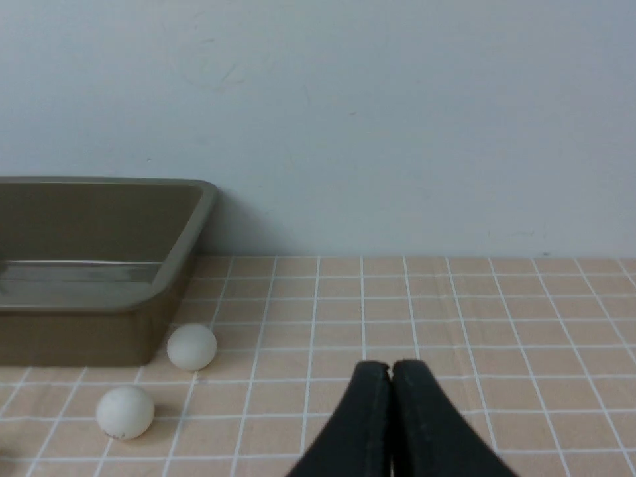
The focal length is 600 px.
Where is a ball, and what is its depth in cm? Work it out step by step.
Pixel: (127, 406)
Edges: (125, 385), (125, 439)
Apparent span = 439 − 385 = 54 px
Actual span ≈ 3.8 cm
Distance from the camera = focal length × actual span / apparent span = 600 × 3.8 / 54 = 42.2 cm
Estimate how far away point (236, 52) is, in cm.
56.7
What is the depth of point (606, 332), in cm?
56.0
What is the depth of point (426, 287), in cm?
62.4
